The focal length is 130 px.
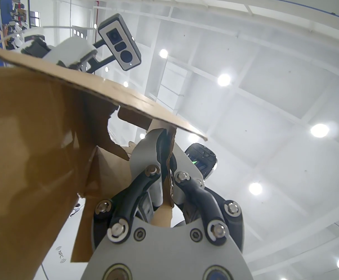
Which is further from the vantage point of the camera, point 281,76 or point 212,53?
point 212,53

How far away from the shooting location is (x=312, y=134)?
17.830 ft

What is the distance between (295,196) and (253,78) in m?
6.10

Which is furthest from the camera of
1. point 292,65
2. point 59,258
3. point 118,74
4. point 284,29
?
point 118,74

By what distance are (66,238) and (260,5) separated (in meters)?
6.26

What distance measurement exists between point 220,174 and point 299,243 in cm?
520.2

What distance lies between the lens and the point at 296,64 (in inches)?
203.04

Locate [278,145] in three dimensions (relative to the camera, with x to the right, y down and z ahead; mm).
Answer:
(5306, 272, 6317)

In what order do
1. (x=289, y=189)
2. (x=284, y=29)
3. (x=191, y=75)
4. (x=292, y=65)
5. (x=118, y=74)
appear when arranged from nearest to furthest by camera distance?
1. (x=284, y=29)
2. (x=292, y=65)
3. (x=289, y=189)
4. (x=191, y=75)
5. (x=118, y=74)

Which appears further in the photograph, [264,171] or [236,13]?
[264,171]

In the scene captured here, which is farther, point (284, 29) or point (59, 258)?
point (284, 29)

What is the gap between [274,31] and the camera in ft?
16.71

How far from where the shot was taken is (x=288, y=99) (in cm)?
569.3

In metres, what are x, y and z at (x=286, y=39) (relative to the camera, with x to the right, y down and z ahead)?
(4.690, -4.044, 4.943)

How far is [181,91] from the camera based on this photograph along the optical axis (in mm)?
8460

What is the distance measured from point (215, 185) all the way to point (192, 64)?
7.58 meters

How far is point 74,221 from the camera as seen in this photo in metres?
0.37

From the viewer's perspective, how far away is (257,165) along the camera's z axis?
698.3 centimetres

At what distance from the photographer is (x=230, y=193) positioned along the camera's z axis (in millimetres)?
8015

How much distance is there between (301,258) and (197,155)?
416.17 inches

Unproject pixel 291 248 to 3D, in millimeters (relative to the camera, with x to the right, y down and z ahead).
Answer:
(6478, 5752, 6283)

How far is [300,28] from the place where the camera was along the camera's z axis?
12.923 ft

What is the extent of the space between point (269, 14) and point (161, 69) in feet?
20.62
